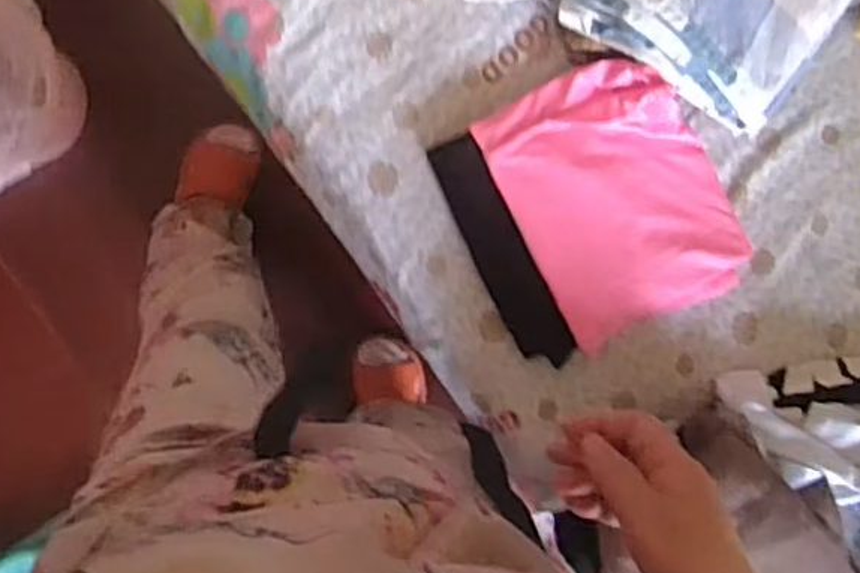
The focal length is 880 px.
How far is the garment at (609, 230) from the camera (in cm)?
85.9
